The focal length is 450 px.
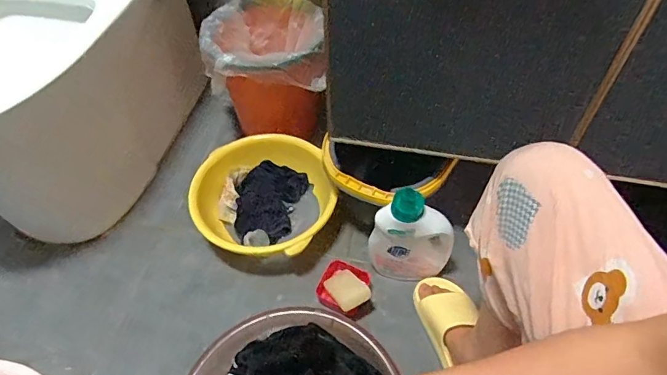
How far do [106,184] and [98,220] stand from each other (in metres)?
0.078

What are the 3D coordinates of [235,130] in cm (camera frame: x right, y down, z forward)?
(-24.6, -14.5, 113.0)

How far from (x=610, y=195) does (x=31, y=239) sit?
3.448 feet

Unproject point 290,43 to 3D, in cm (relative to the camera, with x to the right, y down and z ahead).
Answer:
(-9.9, -32.8, 102.2)

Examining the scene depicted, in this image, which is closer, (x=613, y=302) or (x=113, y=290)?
(x=613, y=302)

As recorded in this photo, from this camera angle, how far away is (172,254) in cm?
93.2

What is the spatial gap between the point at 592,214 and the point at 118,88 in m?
0.911

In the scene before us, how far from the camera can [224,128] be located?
1128 millimetres

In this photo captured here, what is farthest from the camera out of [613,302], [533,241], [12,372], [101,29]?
[101,29]

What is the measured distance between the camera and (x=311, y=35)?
1.016 m

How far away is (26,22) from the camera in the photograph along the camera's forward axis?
0.796 metres

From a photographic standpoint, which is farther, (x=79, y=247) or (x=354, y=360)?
(x=79, y=247)

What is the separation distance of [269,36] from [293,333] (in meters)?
0.665

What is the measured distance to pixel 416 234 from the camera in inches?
30.09

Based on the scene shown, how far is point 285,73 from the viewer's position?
88.1 cm

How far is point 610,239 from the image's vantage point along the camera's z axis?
443 millimetres

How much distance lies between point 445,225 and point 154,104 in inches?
28.13

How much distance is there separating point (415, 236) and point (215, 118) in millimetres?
629

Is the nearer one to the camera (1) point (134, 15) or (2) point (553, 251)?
(2) point (553, 251)

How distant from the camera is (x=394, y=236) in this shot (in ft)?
2.554

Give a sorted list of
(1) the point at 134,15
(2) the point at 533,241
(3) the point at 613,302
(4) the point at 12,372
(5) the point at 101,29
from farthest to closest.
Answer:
1. (1) the point at 134,15
2. (5) the point at 101,29
3. (4) the point at 12,372
4. (2) the point at 533,241
5. (3) the point at 613,302

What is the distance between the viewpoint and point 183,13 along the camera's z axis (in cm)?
104.0

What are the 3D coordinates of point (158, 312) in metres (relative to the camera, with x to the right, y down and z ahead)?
(-0.342, 0.244, 0.874)
